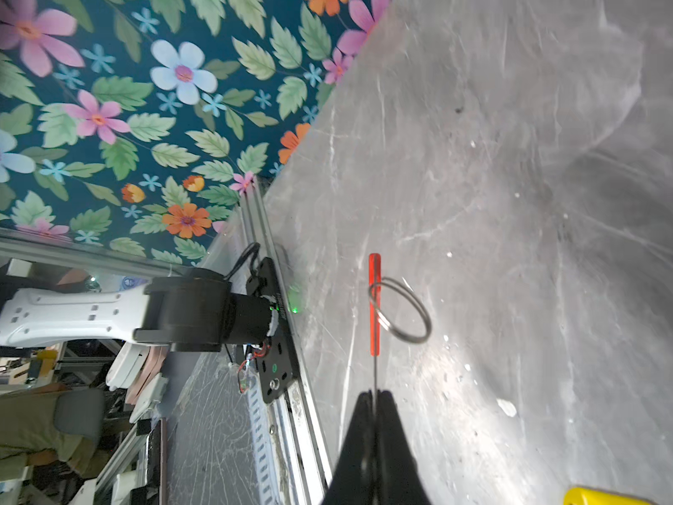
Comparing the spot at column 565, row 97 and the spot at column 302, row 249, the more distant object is the spot at column 302, row 249.
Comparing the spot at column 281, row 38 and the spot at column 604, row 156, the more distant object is the spot at column 281, row 38.
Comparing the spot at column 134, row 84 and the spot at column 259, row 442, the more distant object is the spot at column 134, row 84.
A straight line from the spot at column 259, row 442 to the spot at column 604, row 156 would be 464 millimetres long.
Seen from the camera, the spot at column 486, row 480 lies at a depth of 193 millimetres.
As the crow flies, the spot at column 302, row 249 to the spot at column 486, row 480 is 327 millimetres.
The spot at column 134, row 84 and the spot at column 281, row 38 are 238 millimetres apart.
